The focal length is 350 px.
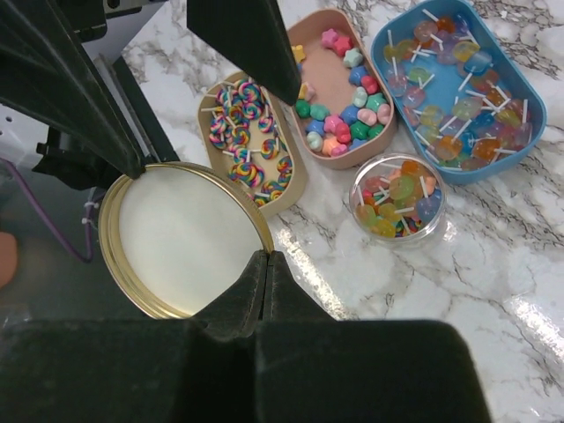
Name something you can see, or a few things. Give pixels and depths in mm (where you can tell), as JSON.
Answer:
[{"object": "gold lid", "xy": [186, 237], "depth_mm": 161}, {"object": "pink tray", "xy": [344, 88], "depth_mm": 410}, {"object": "blue tray", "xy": [458, 88], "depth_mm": 340}, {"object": "small clear jar", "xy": [398, 199]}, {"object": "tan tray", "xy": [256, 141], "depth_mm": 449}]

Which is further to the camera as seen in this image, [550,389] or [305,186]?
[305,186]

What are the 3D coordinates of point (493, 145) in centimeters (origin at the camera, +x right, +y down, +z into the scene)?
(19.0, -6.1, 31.1)

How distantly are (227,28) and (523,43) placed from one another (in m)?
0.34

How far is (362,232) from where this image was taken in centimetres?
36.9

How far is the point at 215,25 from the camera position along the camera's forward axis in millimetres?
154

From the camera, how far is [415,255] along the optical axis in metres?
0.34

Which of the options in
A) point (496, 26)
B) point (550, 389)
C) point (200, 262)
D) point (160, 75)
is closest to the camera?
point (200, 262)

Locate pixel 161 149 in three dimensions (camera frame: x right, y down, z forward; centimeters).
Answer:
(-18.9, -9.9, 53.2)

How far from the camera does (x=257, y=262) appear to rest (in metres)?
0.13

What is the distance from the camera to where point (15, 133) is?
37.8 centimetres

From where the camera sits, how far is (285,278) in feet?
0.36

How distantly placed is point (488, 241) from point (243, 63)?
281mm

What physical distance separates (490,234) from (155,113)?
0.50 meters

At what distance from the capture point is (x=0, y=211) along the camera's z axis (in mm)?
685

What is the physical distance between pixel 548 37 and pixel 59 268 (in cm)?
72.2

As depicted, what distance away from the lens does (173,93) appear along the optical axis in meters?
0.55

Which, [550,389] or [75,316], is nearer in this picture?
[550,389]
